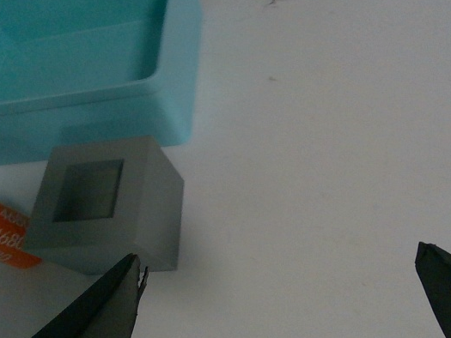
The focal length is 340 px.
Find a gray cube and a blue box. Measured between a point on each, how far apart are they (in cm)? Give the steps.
Gray cube: at (109, 202), depth ≈ 26.1 cm
Blue box: at (78, 56), depth ≈ 47.0 cm
Gap in the image plane ≈ 22.4 cm
Depth gap = 47.0 - 26.1 = 20.9 cm
Straight-line distance = √(gap in the image plane² + depth gap²) = √(22.4² + 20.9²) = 30.6 cm
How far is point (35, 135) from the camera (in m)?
0.338
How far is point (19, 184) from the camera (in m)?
0.382
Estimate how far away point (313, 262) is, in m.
0.282
